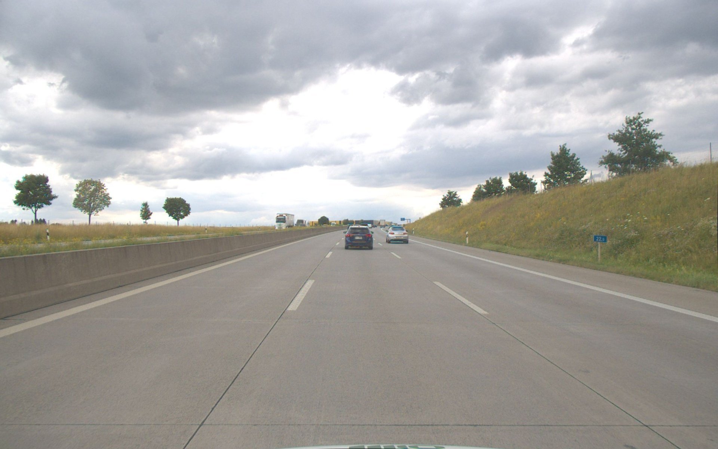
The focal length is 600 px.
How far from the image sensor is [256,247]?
3536 cm

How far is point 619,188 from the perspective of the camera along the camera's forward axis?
4324cm

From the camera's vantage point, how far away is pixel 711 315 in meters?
10.5

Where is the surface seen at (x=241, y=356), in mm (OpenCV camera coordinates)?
(-1435, 1499, 6984)

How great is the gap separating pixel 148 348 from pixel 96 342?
0.96 m

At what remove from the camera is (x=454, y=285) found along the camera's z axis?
1538cm

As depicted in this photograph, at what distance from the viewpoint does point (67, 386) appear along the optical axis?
18.6ft

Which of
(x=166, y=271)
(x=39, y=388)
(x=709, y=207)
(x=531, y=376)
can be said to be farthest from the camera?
(x=709, y=207)

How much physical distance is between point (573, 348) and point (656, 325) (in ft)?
8.40

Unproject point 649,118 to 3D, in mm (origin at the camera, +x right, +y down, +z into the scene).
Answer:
(26618, -9121, 56399)

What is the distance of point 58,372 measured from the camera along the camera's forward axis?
615cm

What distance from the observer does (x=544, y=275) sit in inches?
734

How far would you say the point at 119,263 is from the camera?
14.6m

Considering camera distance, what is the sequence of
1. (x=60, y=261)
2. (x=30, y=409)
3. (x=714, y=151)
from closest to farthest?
(x=30, y=409)
(x=60, y=261)
(x=714, y=151)

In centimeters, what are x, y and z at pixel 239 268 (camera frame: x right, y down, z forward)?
(-434, 156, 2100)

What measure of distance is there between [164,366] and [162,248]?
1215 centimetres

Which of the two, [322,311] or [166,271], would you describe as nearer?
[322,311]

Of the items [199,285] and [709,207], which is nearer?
[199,285]

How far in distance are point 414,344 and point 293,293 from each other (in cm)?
599

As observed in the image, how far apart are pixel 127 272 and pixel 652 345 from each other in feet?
39.2

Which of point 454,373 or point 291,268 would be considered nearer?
point 454,373

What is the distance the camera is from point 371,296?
1274 centimetres

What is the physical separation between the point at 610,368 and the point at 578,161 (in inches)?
3030
